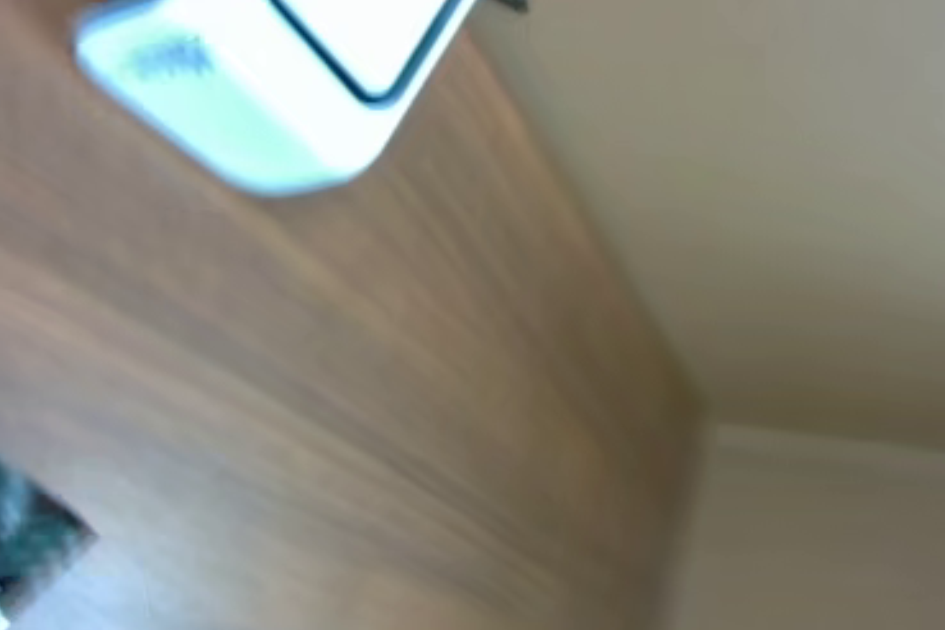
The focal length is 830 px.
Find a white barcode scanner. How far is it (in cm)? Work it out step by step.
Location: (265, 55)
Opposite edges: (93, 78), (426, 78)
Size in pixels = 426 − 93 = 333 px
Real size ≈ 11.2 cm
Distance = focal length × real size / size in pixels = 830 × 11.2 / 333 = 27.9 cm
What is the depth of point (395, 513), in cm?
45.3
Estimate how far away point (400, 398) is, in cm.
44.7
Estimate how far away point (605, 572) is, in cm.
76.2
